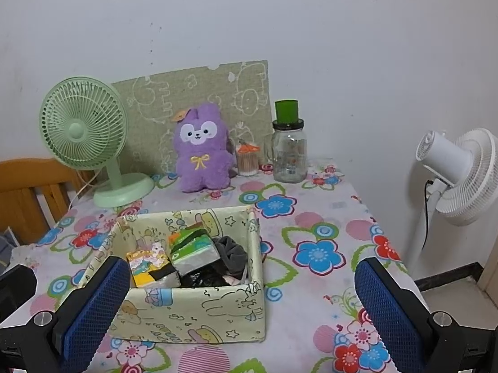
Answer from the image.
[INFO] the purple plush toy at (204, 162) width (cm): 12.2
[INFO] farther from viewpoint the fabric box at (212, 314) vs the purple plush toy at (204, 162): purple plush toy
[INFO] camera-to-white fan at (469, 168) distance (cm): 54.6
